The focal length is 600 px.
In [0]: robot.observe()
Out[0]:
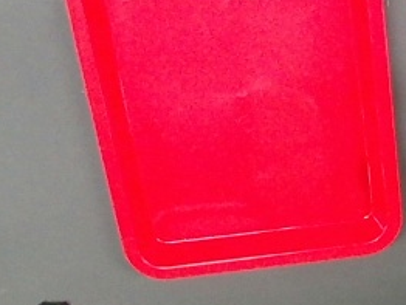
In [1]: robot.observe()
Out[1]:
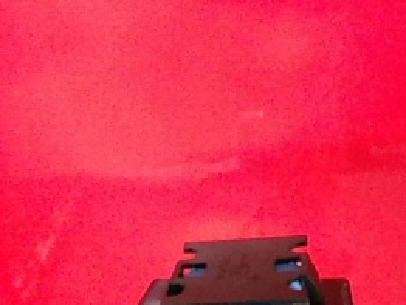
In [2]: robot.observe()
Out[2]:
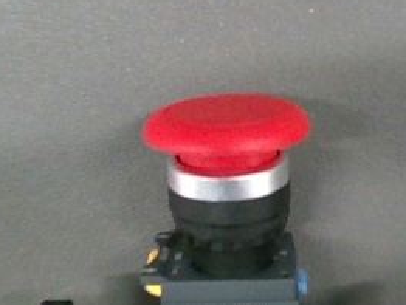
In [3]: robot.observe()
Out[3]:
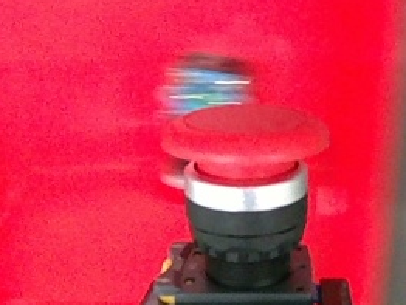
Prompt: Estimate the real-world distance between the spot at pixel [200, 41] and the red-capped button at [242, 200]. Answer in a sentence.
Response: The estimated distance from the red-capped button at [242, 200] to the spot at pixel [200, 41] is 17.8 cm.

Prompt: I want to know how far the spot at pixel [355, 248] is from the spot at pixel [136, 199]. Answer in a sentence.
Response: From the spot at pixel [355, 248] to the spot at pixel [136, 199] it is 12.8 cm.

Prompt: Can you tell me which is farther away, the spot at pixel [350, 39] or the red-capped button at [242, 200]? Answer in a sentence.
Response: Of the spot at pixel [350, 39] and the red-capped button at [242, 200], the more remote from the camera is the spot at pixel [350, 39].

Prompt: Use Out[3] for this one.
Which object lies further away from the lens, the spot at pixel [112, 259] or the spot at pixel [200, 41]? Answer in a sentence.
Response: Of the spot at pixel [112, 259] and the spot at pixel [200, 41], the one with the larger depth is the spot at pixel [112, 259].

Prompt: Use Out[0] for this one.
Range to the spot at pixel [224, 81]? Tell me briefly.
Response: The spot at pixel [224, 81] sits 55.0 cm from the camera.

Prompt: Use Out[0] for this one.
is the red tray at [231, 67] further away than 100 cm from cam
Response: No

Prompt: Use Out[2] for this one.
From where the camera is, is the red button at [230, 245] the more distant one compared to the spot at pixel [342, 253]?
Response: No

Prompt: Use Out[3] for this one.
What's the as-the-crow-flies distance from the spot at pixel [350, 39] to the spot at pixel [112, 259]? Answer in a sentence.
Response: Going straight from the spot at pixel [350, 39] to the spot at pixel [112, 259] covers 19.6 cm.

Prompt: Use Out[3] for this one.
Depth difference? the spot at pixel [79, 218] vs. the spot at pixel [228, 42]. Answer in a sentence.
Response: The depth gap between the spot at pixel [228, 42] and the farther spot at pixel [79, 218] is 6.2 cm.

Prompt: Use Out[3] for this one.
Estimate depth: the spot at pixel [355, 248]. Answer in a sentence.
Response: From the lens, the spot at pixel [355, 248] is about 33.6 cm away.

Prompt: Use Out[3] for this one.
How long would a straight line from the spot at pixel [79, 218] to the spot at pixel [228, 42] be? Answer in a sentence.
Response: The distance of the spot at pixel [79, 218] from the spot at pixel [228, 42] is about 14.1 cm.

